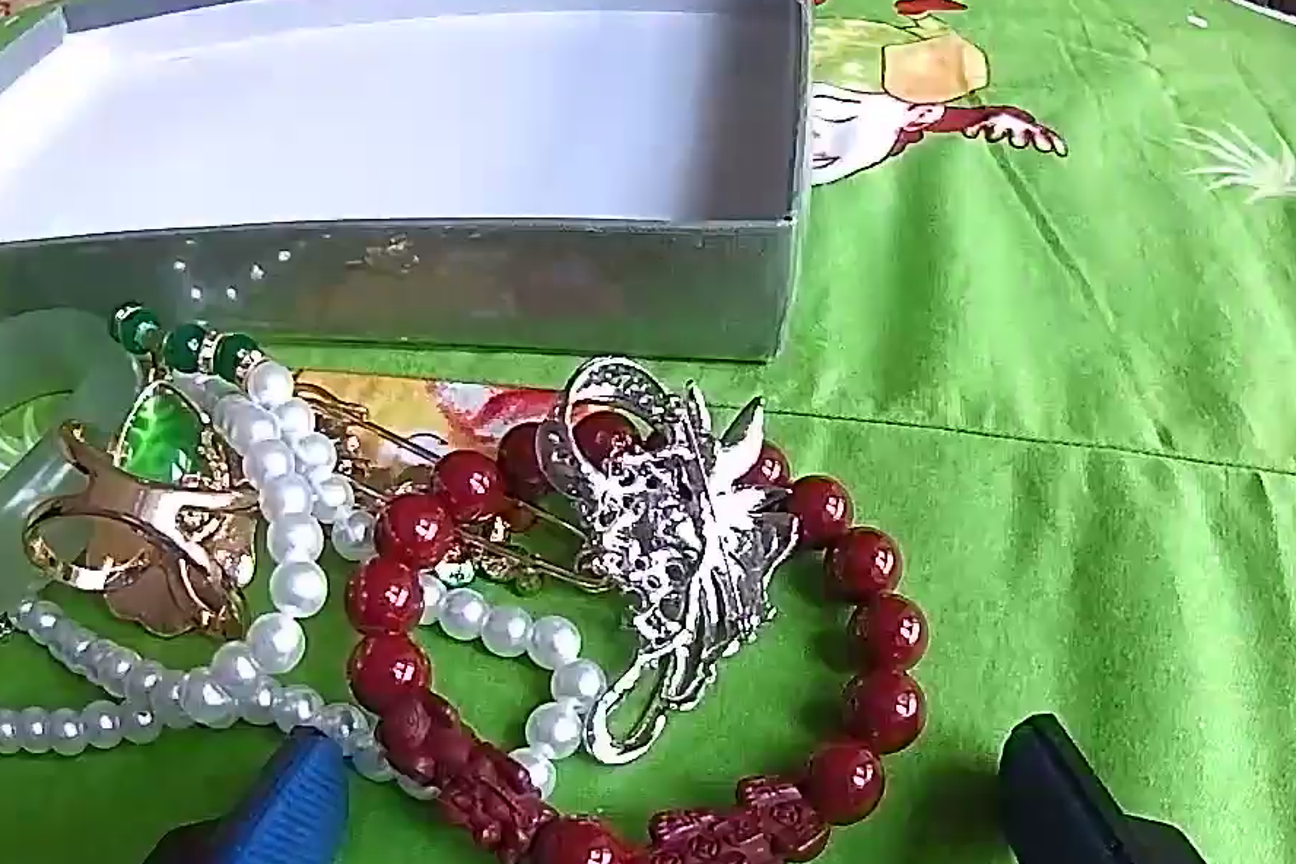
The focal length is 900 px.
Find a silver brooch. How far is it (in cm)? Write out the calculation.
Location: (689, 542)
Edge pixels: (647, 371), (702, 696)
Apparent span = √((702 − 647)² + (696 − 371)²) = 330 px
Physical span ≈ 4.9 cm
Depth = focal length × physical span ÷ apparent span = 900 × 4.9 ÷ 330 = 13.4 cm
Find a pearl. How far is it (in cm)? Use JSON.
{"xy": [552, 647], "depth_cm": 12.6}
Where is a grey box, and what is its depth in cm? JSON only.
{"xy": [155, 140], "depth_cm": 22.9}
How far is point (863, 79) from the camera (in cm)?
23.7
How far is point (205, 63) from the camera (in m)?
0.26
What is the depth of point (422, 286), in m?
0.16
